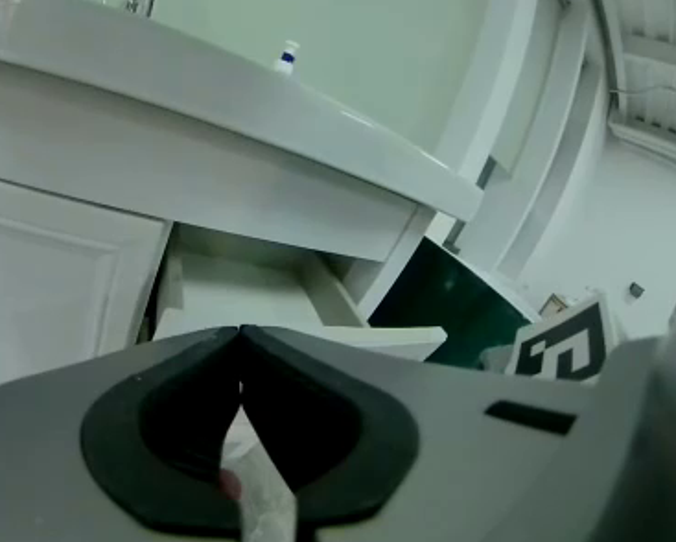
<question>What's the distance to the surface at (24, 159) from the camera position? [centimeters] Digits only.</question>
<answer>10.4</answer>
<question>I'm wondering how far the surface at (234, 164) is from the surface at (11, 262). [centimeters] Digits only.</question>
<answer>22.8</answer>
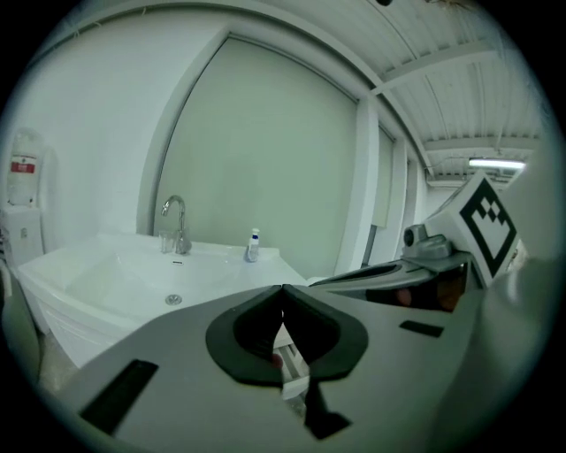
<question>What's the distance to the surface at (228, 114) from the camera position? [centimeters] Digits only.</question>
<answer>66.8</answer>
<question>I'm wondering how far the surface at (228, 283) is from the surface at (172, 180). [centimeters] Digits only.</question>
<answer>64.1</answer>
